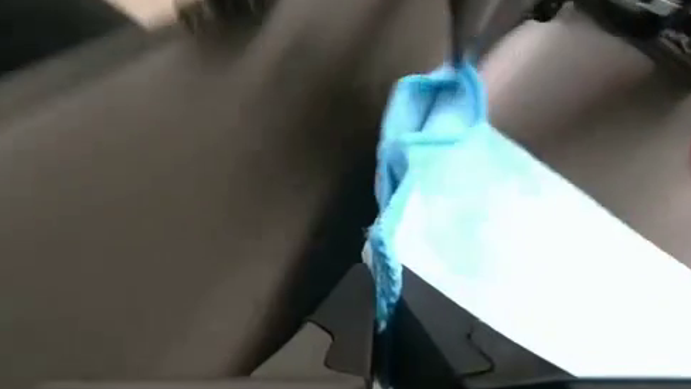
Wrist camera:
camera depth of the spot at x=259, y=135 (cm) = 20
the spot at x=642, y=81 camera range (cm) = 47
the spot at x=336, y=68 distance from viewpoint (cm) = 25
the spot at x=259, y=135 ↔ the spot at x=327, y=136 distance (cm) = 3
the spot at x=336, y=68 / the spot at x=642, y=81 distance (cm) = 37
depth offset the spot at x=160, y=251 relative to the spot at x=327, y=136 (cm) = -7
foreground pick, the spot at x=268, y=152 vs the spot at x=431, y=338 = spot at x=431, y=338
